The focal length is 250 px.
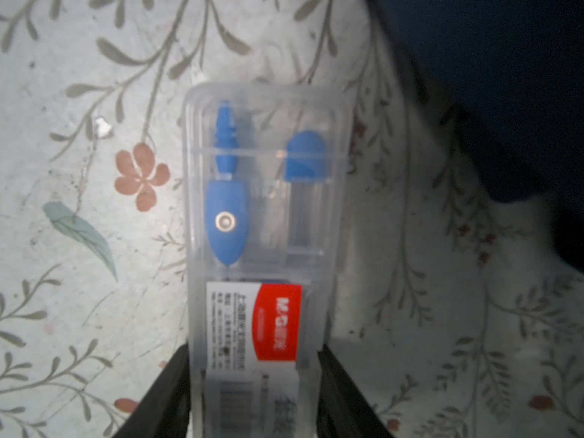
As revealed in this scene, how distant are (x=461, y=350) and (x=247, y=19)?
5.16 inches

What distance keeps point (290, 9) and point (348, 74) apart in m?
0.023

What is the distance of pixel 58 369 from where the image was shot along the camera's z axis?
8.5 cm

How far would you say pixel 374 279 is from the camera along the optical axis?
9.5 cm

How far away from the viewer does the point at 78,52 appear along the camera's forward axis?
0.062 meters

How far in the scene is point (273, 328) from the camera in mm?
76

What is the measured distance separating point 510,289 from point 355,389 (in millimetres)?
70

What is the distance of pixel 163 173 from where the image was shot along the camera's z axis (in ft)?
0.243

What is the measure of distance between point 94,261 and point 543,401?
0.597ft

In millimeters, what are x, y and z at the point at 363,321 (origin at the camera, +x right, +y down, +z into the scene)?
(25, 35, 99)

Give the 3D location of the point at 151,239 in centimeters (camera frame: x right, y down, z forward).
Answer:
(-4.7, 0.6, 7.9)

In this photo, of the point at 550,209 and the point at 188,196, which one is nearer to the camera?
the point at 188,196

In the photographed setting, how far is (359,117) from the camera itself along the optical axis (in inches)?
3.12

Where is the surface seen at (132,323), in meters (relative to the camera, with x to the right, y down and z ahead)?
(-0.058, 0.036, 0.085)

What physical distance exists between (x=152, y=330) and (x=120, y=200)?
4.6 cm

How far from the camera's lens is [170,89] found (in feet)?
0.226

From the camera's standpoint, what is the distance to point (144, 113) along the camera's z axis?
6.9 cm

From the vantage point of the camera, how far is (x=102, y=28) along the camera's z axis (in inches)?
2.44

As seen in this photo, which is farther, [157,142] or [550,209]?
[550,209]

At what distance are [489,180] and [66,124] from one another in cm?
13.0

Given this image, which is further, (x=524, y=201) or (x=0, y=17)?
(x=524, y=201)
